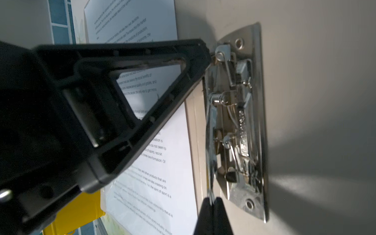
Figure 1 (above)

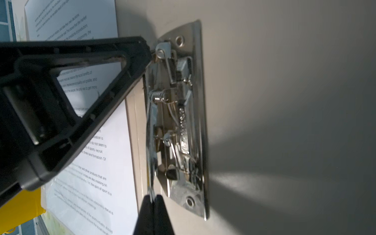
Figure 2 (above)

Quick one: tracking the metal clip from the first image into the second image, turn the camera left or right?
Left
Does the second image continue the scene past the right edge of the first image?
Yes
